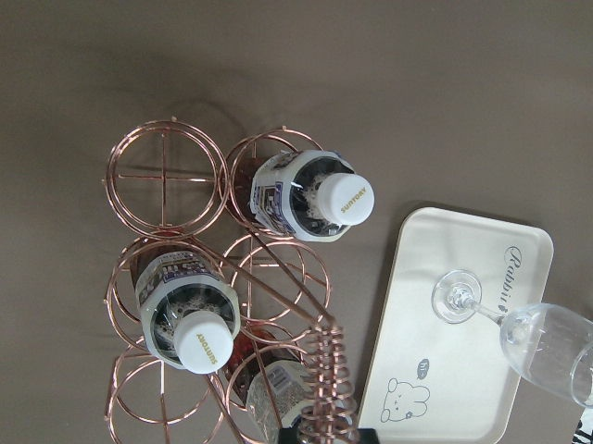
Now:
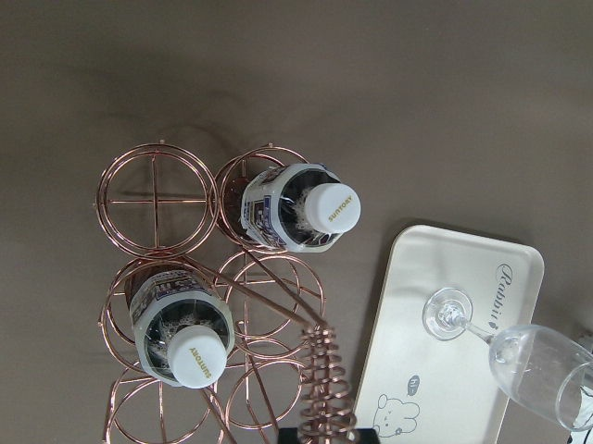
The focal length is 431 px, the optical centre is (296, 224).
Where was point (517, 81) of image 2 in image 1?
[524, 61]
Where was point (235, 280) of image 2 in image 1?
[241, 266]
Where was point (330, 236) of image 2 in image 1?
moved
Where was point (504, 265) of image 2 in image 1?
[513, 248]
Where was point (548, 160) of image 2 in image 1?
[557, 141]
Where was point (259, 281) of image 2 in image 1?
[264, 264]
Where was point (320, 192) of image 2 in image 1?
moved
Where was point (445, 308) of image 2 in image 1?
[454, 291]
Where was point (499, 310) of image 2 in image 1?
[509, 293]
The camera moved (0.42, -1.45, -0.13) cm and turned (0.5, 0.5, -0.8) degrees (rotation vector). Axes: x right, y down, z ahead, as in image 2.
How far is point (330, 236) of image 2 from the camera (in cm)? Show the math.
Same point in image 1: it moved, so can't triangulate
Depth: about 29.1 cm
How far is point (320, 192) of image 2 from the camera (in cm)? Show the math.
Same point in image 1: it moved, so can't triangulate
Depth: about 25.9 cm
